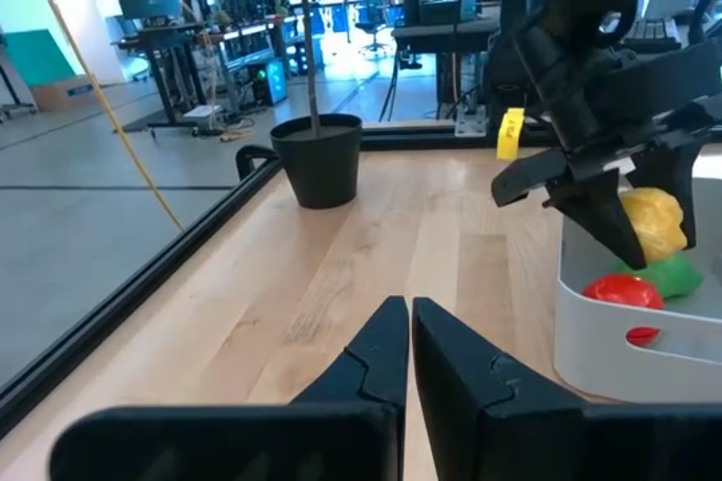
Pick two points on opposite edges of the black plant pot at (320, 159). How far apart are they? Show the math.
True span ≈ 9.5 cm
Opposite edges: (281, 161), (357, 161)
Span in the image = 357 − 281 = 76 px
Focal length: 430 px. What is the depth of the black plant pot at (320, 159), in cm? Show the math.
Depth = focal length × true span / span in the image = 430 × 9.5 / 76 = 53.8 cm
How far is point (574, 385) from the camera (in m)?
0.289
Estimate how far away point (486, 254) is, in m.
0.440
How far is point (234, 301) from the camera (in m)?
0.412
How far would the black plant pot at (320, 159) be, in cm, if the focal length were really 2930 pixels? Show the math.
Depth = focal length × true span / span in the image = 2930 × 9.5 / 76 = 366.2 cm
